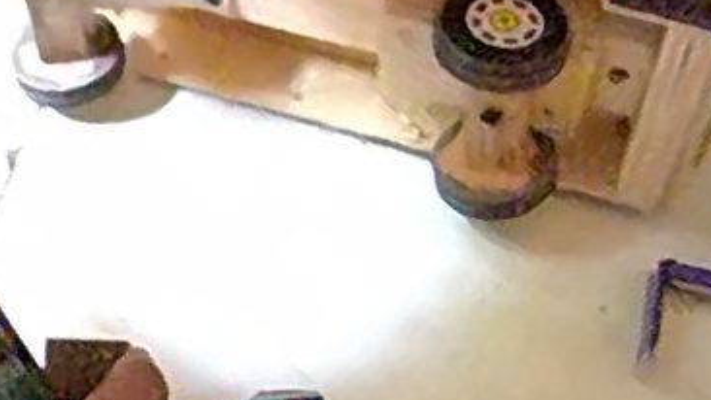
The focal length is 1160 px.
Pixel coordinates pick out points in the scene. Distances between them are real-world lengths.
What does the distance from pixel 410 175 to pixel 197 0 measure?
0.401 feet

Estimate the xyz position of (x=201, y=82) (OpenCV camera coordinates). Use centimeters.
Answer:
(-7.2, -5.4, 54.2)

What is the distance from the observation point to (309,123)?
1.745ft

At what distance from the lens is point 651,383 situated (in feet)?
1.529

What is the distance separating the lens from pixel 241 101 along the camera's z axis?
1.762 ft

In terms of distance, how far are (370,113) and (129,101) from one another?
112 mm

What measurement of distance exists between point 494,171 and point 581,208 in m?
0.053

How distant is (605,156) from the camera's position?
49.5cm

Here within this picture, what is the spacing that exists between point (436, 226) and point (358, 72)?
0.270 feet

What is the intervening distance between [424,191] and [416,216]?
12 millimetres

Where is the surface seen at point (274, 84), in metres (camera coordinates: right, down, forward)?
(-0.037, -0.053, 0.537)

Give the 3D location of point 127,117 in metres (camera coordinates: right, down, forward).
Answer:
(-0.105, -0.038, 0.538)

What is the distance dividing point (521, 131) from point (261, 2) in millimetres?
126

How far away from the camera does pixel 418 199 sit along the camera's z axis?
51.6cm

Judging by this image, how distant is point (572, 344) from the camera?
479 millimetres

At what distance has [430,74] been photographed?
48.7 centimetres

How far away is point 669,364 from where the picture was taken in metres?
0.470

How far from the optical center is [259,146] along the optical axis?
0.530 meters
